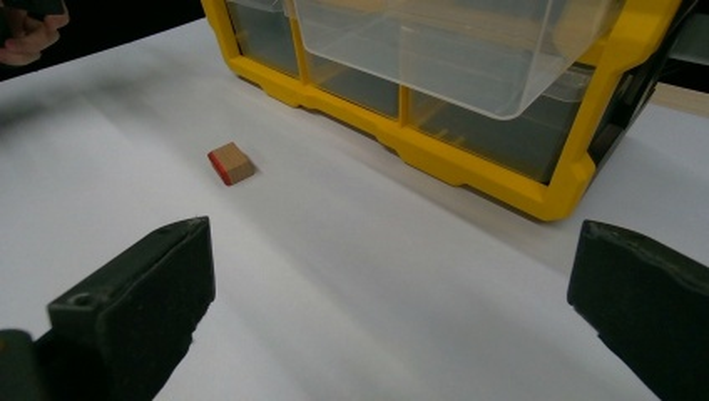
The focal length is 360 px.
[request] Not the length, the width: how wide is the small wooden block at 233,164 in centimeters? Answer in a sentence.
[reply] To fit around the small wooden block at 233,164, the fingers should spread 2.8 cm.
